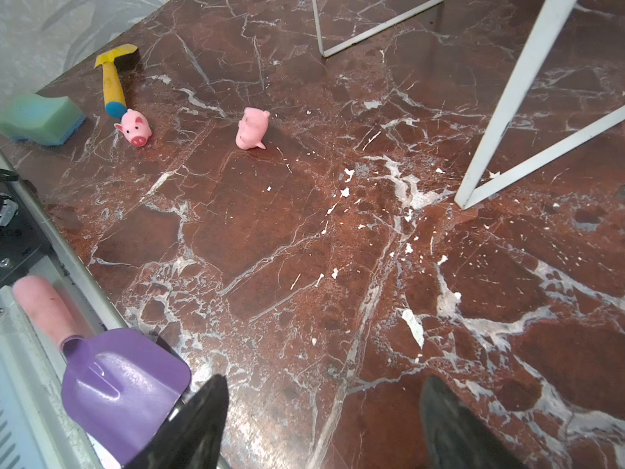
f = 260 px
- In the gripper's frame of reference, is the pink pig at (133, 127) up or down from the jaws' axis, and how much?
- Up by 0.051 metres.
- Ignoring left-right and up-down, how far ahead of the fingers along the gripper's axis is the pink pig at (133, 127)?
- About 0.301 metres.
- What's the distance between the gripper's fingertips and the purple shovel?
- About 0.188 metres.
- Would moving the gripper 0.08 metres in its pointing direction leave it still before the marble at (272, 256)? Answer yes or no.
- Yes.
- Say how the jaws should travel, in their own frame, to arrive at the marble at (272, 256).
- Left by 0.044 metres, down by 0.041 metres and forward by 0.154 metres.
